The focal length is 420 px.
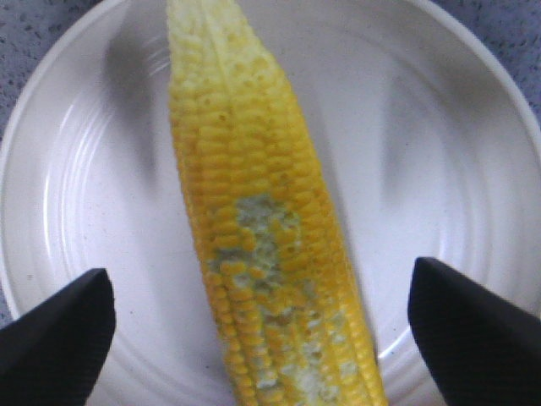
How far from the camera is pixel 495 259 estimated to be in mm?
146

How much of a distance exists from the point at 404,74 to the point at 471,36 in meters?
0.022

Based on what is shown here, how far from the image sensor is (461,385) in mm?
91

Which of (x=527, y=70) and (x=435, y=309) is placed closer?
(x=435, y=309)

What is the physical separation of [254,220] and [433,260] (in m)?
0.049

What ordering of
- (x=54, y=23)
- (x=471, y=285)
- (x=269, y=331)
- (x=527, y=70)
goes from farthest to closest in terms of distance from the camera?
(x=54, y=23) > (x=527, y=70) > (x=269, y=331) > (x=471, y=285)

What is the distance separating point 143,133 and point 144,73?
23mm

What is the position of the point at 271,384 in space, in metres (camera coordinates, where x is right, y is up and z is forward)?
(0.003, -0.061, 0.126)

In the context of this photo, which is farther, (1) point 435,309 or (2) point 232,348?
(2) point 232,348

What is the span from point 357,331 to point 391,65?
90 mm

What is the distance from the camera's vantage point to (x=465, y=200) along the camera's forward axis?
147 millimetres

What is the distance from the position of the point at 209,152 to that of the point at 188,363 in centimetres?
11.1

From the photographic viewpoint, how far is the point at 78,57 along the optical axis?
0.487ft

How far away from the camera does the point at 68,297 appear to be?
95 millimetres

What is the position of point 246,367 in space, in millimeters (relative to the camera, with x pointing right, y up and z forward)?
(-4, -56, 127)

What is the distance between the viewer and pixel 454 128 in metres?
0.144

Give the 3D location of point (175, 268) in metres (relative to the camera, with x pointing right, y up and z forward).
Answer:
(-0.036, -0.037, 0.176)

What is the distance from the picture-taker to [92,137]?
16.6 centimetres

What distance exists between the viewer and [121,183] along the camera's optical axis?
172mm

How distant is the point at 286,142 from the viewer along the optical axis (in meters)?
0.116

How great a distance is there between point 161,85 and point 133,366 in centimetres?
12.2

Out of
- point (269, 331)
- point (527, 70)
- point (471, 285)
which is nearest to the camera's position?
point (471, 285)
